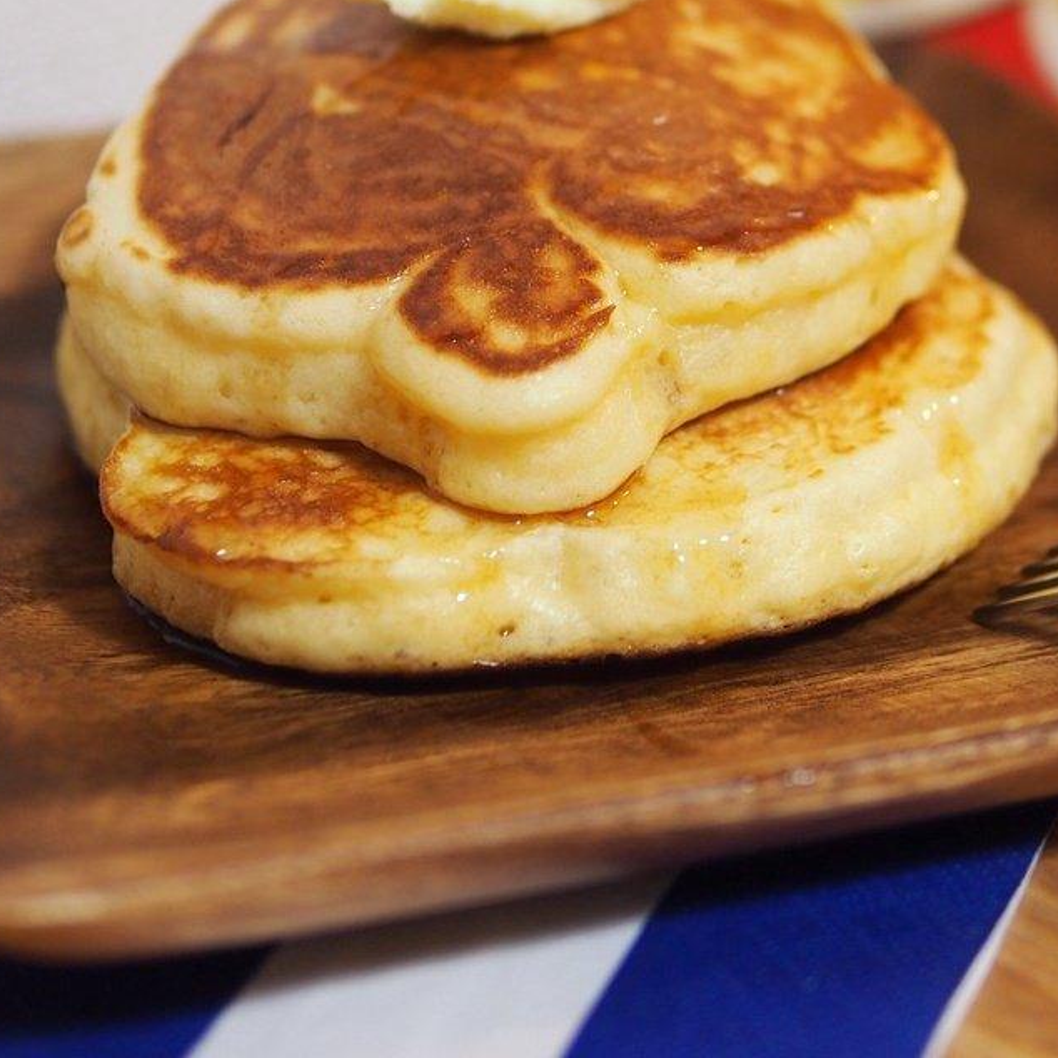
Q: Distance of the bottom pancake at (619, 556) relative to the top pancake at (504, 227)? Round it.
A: 4 cm
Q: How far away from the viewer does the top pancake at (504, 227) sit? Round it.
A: 32 cm
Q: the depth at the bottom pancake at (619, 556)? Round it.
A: 31 cm
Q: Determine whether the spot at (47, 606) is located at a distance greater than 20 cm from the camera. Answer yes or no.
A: Yes
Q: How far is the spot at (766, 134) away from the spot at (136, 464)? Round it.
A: 8 cm
